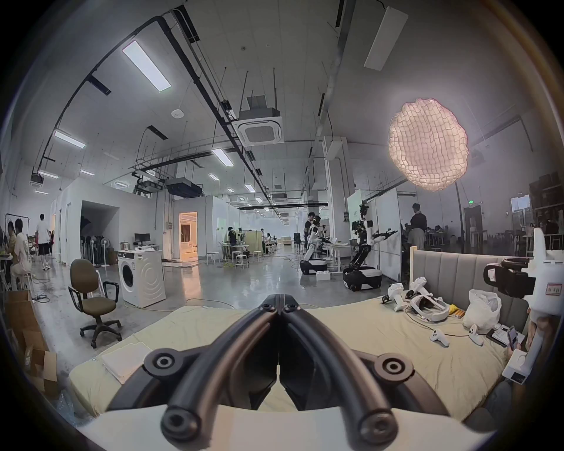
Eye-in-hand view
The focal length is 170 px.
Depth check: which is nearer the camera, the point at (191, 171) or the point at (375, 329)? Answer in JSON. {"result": "point at (375, 329)"}
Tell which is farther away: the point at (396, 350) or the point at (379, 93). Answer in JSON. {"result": "point at (379, 93)"}
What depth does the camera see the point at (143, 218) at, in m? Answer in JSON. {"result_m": 5.74}
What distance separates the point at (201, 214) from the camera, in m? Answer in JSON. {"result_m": 6.92}
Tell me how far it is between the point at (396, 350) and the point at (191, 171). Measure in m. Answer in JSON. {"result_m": 8.27}
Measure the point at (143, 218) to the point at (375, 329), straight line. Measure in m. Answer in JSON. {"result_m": 8.42}
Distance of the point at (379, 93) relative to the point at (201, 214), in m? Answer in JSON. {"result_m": 8.32}
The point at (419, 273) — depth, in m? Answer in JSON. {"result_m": 1.02}
